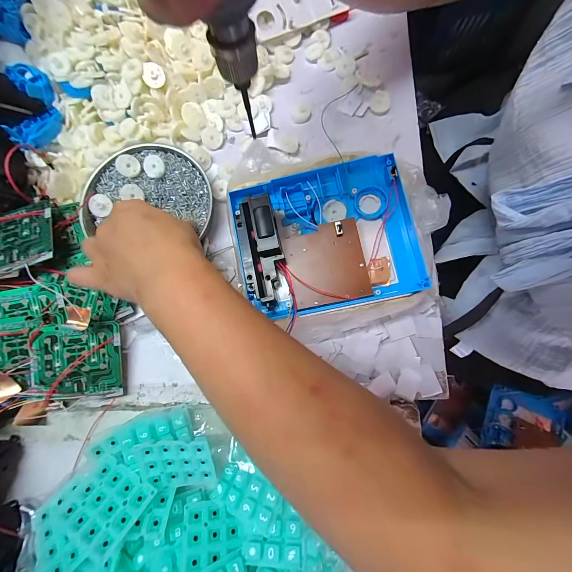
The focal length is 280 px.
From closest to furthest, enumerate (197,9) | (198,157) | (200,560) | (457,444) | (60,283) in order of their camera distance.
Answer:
(197,9) → (200,560) → (60,283) → (198,157) → (457,444)

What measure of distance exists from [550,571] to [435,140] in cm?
43.1

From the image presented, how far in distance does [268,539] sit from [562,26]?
423 mm

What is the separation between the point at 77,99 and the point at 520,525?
0.482 m

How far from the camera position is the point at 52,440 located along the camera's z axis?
0.278 m

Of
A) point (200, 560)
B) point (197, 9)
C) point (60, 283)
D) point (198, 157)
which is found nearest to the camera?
point (197, 9)

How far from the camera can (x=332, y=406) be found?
143 millimetres

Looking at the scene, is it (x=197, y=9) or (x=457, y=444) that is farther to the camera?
(x=457, y=444)

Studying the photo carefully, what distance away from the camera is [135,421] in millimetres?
246

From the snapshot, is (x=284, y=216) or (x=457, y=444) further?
(x=457, y=444)

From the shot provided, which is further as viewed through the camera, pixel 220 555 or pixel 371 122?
pixel 371 122

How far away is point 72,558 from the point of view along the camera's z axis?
215mm

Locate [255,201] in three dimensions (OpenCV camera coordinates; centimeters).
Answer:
(-2.6, -7.3, 24.2)

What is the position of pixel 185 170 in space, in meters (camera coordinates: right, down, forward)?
(-0.109, -0.126, 0.307)

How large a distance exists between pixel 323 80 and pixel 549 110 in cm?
23.0

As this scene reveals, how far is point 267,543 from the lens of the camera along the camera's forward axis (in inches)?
8.72

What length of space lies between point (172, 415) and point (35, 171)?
31.5cm

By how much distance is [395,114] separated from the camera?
0.322 metres

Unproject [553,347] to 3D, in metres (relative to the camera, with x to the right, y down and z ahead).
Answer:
(0.287, 0.066, 0.302)

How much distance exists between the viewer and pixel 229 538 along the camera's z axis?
231 millimetres

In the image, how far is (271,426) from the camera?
0.137 meters

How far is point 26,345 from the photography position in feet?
0.848

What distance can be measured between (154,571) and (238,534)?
0.066 meters
